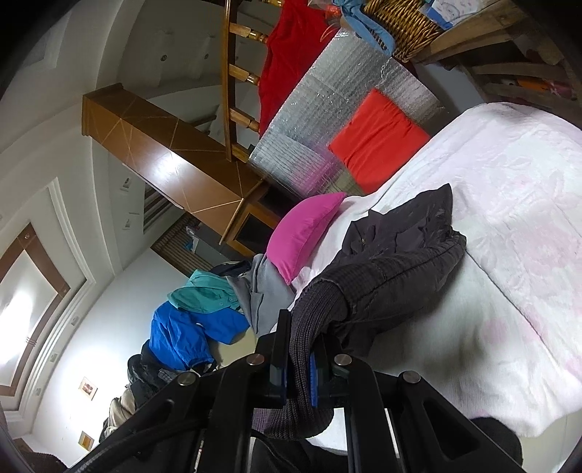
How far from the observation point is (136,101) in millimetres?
1109

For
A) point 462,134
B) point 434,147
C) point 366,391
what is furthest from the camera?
point 434,147

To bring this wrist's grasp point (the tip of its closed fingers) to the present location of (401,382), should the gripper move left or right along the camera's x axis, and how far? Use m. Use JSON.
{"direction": "right", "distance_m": 0.037}

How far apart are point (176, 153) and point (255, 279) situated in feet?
2.942

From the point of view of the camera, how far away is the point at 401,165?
0.772 m

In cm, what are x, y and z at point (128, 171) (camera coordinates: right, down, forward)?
(-231.8, -117.4, 231.8)

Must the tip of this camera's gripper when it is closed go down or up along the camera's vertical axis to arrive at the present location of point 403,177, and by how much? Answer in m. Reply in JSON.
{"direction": "up", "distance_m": 0.306}

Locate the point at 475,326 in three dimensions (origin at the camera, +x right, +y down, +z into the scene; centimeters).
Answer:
(23.5, 9.2, 21.0)

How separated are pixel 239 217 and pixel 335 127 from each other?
747 mm

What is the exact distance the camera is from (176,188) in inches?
50.83

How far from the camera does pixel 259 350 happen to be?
0.292 ft

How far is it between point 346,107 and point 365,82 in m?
0.166

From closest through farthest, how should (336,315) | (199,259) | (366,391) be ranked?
(366,391)
(336,315)
(199,259)

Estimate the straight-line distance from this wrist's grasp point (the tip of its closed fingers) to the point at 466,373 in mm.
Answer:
243

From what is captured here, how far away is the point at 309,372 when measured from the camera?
0.087 m

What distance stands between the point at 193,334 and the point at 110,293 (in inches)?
146.46

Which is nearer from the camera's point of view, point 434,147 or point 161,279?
point 434,147

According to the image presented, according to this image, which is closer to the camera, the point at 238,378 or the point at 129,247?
the point at 238,378

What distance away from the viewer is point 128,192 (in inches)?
101.24

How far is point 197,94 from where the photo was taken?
2442 mm

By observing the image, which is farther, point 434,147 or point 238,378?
point 434,147

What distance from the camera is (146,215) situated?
3456mm

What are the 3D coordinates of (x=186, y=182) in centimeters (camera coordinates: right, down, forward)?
(-68.2, -45.9, 123.8)

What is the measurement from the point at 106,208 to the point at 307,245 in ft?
10.178

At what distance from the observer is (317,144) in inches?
42.24

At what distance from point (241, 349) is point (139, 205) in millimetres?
3469

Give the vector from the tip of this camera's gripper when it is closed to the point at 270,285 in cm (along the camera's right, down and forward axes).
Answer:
(-11.4, 10.3, 90.0)
